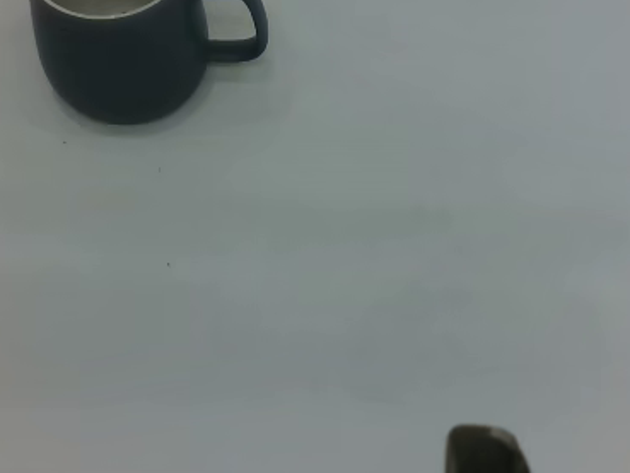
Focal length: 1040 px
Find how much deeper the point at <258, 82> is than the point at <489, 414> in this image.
around 9.7 cm

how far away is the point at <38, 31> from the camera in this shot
around 53.8 cm

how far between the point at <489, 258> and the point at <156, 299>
around 17.0 cm

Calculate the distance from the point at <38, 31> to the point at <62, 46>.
around 2.1 cm

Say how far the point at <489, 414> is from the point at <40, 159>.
around 26.9 cm

